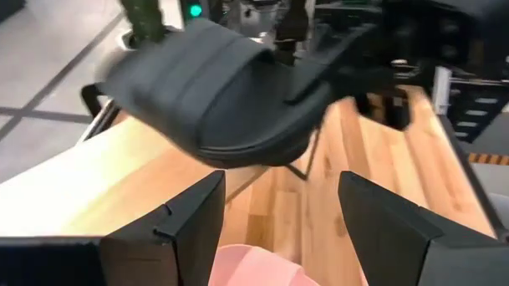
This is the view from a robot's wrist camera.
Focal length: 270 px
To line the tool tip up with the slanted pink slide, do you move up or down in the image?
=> Pointing the TCP at the slanted pink slide means moving it in the image down.
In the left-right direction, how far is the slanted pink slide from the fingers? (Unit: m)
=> For the fingers to line up with the slanted pink slide, the hand should shift 0.032 meters left.
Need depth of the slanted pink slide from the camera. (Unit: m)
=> In camera coordinates, the slanted pink slide has a depth of 0.375 meters.
